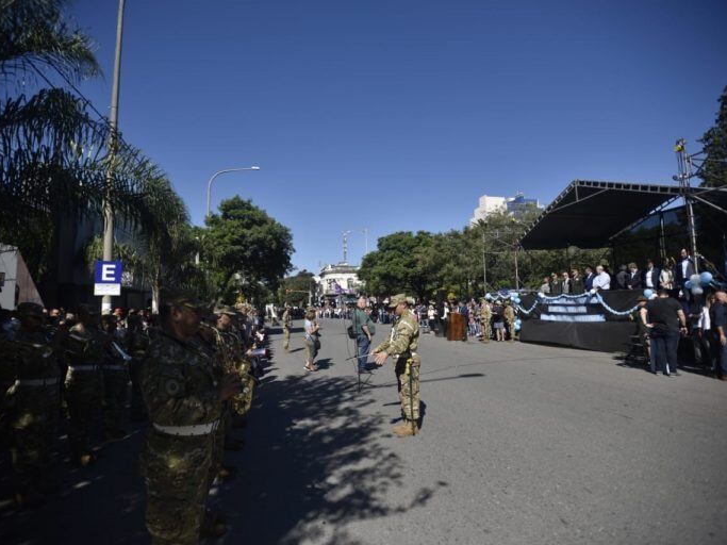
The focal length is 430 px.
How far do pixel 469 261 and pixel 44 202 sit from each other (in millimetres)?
31587

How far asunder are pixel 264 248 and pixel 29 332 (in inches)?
1049

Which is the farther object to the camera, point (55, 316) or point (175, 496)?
point (55, 316)

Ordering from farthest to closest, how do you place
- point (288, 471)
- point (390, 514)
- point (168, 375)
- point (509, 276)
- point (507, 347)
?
point (509, 276) > point (507, 347) > point (288, 471) > point (390, 514) > point (168, 375)

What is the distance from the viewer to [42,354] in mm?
4234

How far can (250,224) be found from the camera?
3040 centimetres

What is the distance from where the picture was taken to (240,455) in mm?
5134

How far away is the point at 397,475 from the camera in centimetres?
436

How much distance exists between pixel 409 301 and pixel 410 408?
1542 mm

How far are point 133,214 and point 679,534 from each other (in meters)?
7.40

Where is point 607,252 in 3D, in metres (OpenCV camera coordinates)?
(17.79, -1.44, 31.98)

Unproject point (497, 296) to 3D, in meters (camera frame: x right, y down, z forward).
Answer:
(5.91, 1.06, 19.19)

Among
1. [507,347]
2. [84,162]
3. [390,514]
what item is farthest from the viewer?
[507,347]

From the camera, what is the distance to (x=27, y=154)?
511 cm

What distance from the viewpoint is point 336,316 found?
216 ft

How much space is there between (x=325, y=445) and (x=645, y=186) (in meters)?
13.3

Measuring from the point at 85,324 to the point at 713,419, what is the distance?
8345mm

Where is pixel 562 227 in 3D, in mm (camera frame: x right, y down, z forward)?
(8372, -1906, 18392)

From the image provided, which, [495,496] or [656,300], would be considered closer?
[495,496]

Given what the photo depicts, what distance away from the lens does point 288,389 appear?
9121 millimetres

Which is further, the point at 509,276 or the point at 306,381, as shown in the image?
the point at 509,276

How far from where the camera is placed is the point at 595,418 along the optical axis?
6.05 meters

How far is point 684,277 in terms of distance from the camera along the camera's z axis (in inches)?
458
